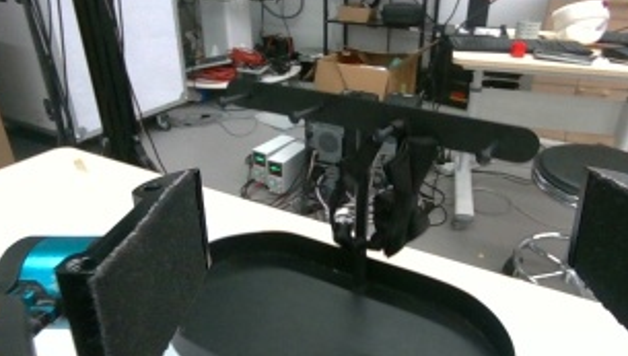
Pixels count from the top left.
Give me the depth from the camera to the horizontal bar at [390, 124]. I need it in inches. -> 12.1
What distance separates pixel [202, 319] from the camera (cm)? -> 39.7
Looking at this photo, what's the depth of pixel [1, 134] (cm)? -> 187.7
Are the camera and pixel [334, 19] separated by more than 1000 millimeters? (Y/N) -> Y.
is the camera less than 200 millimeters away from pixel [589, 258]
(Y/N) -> Y.
